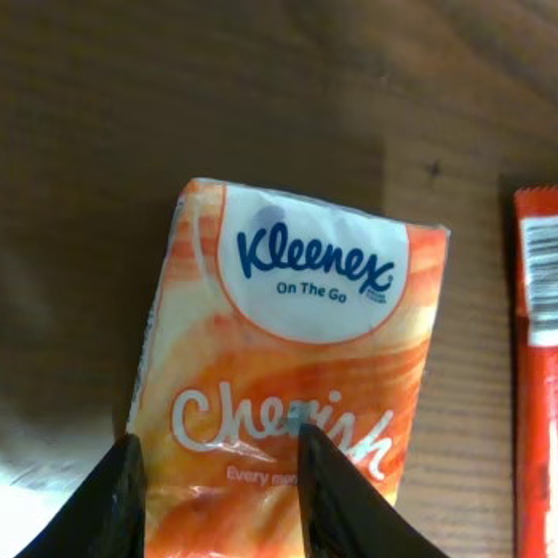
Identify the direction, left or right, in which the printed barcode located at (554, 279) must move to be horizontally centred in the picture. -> left
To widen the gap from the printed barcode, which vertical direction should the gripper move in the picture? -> down
